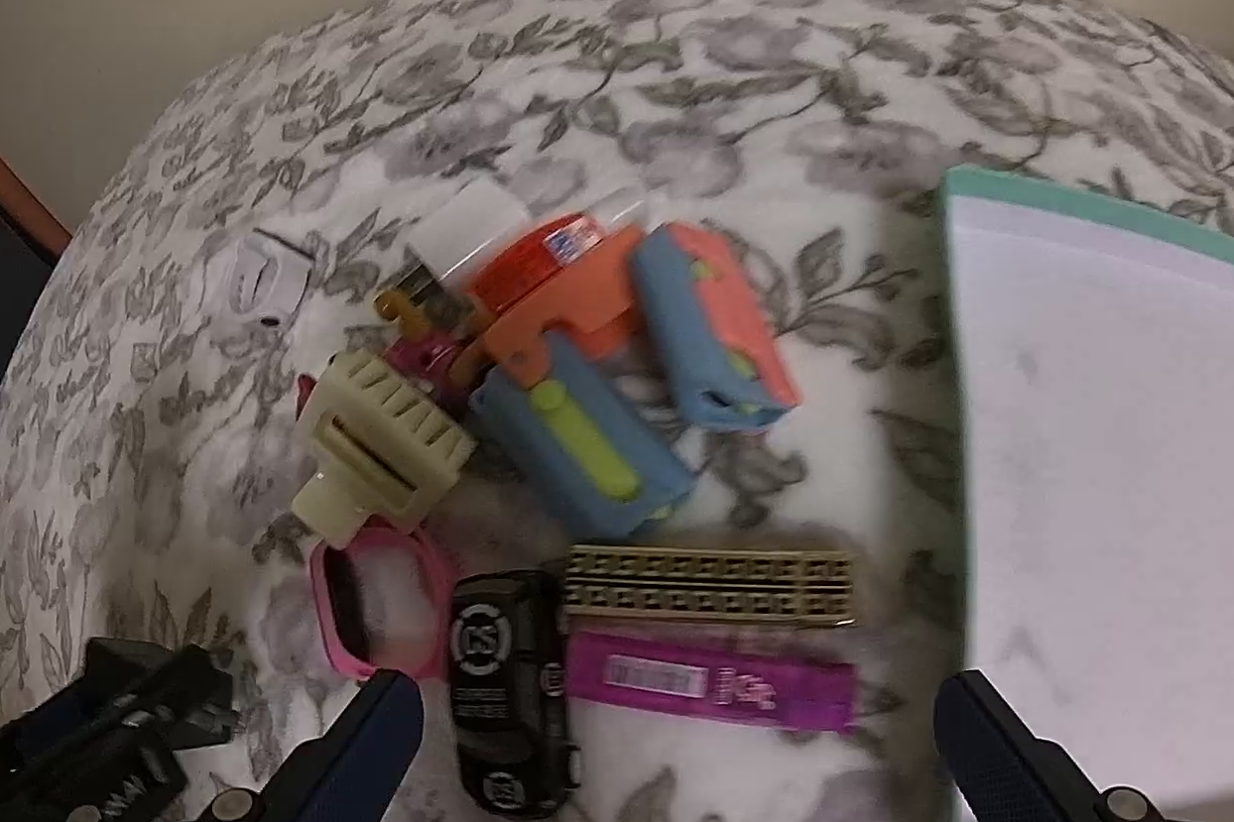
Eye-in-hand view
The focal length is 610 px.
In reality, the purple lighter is 1.9 centimeters wide.
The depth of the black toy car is 14.4 centimeters.
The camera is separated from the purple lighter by 15.4 centimeters.
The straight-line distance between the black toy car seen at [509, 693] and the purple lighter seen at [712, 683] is 5.3 centimeters.
